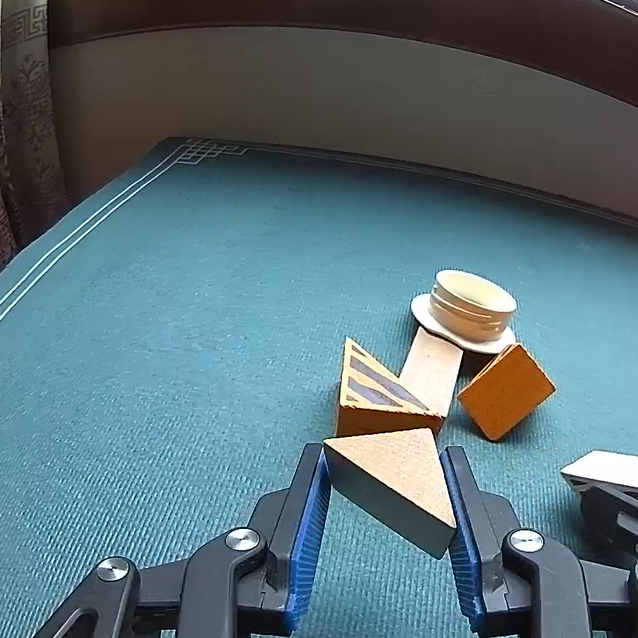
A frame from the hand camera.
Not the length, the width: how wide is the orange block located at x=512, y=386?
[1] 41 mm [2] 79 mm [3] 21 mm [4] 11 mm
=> 1
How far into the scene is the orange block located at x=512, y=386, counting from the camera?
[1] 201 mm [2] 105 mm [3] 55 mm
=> 1
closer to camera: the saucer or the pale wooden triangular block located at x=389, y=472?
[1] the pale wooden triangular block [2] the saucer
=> 1
